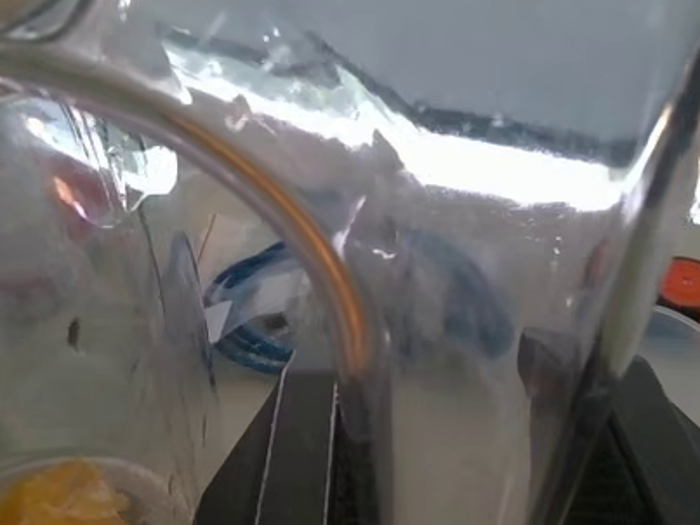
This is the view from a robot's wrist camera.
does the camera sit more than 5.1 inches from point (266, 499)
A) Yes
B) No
B) No
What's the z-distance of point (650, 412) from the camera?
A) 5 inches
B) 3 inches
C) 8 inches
B) 3 inches
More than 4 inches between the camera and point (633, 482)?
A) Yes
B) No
B) No
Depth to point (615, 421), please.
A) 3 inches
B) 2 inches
A) 3 inches
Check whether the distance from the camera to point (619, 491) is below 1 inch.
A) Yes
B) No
B) No
